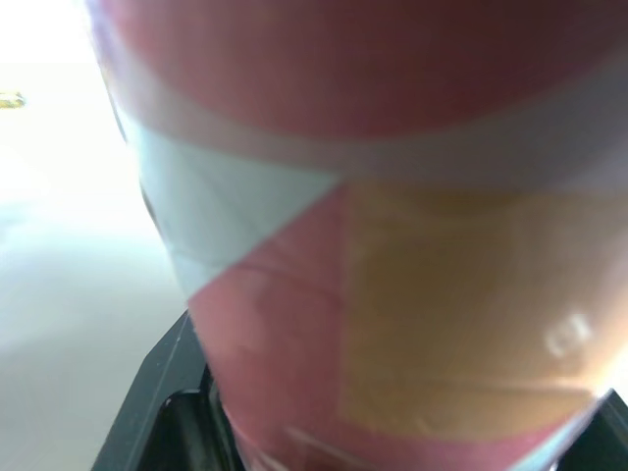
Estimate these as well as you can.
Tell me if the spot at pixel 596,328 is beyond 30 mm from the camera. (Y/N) Y
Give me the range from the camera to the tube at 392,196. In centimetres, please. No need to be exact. It's roughly 5 cm from the lens.
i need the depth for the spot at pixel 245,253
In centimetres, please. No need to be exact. Somewhere near 6 cm.
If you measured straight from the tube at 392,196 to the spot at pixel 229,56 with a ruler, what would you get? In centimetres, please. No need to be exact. I'd say 3 cm.
